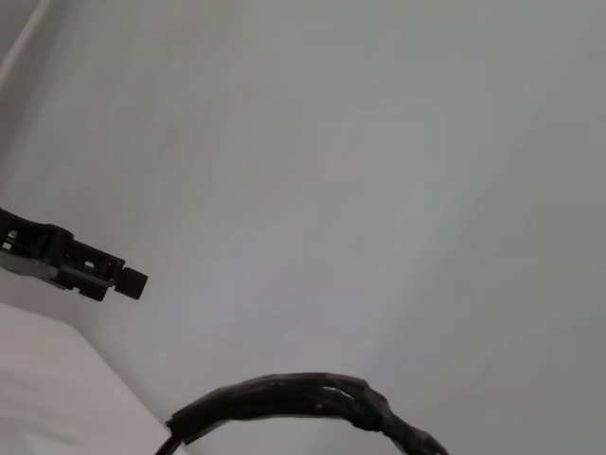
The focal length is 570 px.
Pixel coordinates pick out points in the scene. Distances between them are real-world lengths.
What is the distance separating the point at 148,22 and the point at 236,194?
0.41m

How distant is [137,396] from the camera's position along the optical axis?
656 mm

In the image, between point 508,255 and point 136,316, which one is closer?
point 508,255

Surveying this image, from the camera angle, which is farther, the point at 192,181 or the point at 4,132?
the point at 4,132

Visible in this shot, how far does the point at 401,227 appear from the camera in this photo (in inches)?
20.58

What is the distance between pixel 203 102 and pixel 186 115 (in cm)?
3.2

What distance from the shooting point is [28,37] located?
1090 mm

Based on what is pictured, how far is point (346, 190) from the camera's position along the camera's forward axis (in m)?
0.57

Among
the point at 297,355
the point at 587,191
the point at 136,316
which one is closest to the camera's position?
the point at 587,191

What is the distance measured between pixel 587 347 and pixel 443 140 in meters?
0.22

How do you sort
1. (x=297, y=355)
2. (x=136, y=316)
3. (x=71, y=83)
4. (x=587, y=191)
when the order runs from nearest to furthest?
(x=587, y=191) < (x=297, y=355) < (x=136, y=316) < (x=71, y=83)

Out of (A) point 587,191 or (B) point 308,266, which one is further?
(B) point 308,266

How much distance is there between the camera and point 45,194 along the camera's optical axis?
937mm

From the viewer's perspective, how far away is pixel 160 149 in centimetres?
78.6

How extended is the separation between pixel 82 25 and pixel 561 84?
87.6 centimetres

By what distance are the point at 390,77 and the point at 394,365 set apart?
0.951 feet

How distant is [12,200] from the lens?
100.0 cm

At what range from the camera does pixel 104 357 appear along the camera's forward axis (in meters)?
0.72

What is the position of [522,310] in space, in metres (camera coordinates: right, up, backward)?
(0.160, -0.061, -0.434)

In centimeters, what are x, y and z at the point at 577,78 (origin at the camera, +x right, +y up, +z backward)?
(21.8, 12.2, -47.1)

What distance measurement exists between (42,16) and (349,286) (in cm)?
90.1

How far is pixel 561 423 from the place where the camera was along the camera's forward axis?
390 mm

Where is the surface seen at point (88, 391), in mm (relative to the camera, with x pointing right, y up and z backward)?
(-228, -169, -599)
